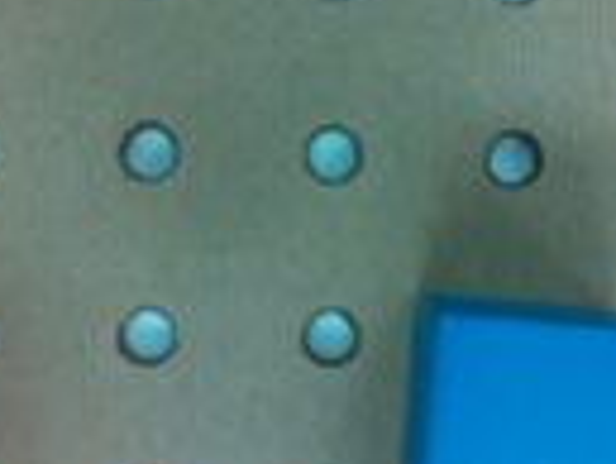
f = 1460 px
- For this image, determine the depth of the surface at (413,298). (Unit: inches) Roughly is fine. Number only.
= 8
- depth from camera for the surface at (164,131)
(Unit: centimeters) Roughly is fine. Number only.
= 20
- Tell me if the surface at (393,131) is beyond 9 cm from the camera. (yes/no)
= yes
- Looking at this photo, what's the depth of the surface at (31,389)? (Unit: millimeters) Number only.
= 196
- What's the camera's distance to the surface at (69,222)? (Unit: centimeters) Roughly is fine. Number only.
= 20
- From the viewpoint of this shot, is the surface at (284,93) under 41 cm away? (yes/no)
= yes
